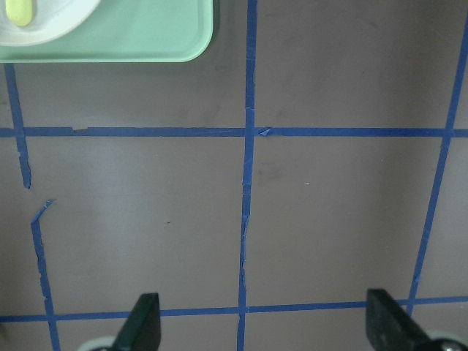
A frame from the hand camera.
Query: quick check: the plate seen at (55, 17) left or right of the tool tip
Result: left
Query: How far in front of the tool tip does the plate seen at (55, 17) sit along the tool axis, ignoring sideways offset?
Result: roughly 17.9 cm
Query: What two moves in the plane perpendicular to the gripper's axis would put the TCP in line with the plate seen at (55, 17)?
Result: 18.4 cm to the left and 19.1 cm up
